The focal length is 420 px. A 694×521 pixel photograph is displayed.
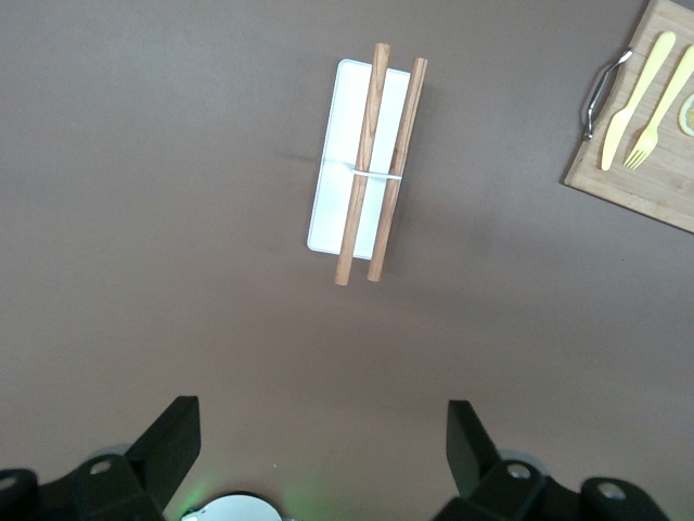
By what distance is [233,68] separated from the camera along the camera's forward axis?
19.74 inches

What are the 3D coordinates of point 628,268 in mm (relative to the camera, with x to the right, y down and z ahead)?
(420, 5, 630)

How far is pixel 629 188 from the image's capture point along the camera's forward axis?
0.576m

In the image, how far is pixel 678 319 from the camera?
0.664 meters

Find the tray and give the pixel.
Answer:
(347,163)

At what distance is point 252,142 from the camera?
1.733 feet

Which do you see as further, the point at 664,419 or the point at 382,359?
the point at 664,419

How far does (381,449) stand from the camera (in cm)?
68.7

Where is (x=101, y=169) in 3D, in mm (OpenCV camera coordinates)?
(-311, -119, 521)

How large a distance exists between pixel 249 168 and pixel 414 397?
1.390 feet

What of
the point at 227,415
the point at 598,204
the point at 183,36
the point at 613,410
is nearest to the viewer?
the point at 183,36

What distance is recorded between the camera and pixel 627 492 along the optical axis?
9.4 cm

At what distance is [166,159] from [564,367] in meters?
0.664

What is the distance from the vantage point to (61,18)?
47.0 cm

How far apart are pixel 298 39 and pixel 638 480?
92.2 cm

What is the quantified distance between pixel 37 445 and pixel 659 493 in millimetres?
1065

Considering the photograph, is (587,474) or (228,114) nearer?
(228,114)

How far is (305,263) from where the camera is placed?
1.908 ft
